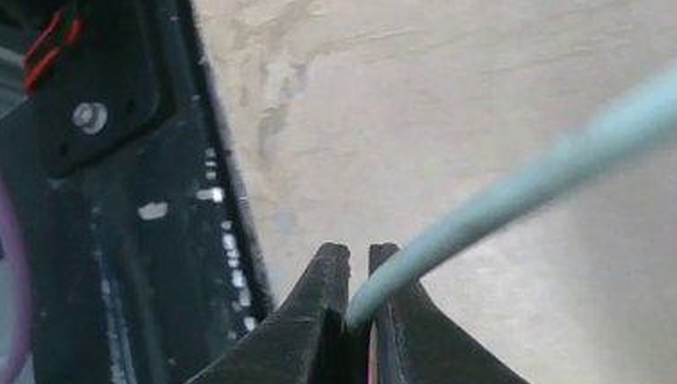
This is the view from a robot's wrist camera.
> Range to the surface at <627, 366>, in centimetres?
21.2 cm
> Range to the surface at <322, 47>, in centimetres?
28.7 cm
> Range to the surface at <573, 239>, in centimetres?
22.6 cm
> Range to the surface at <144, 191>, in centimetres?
31.6 cm
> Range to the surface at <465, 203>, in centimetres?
24.0 cm
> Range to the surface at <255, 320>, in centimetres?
27.9 cm
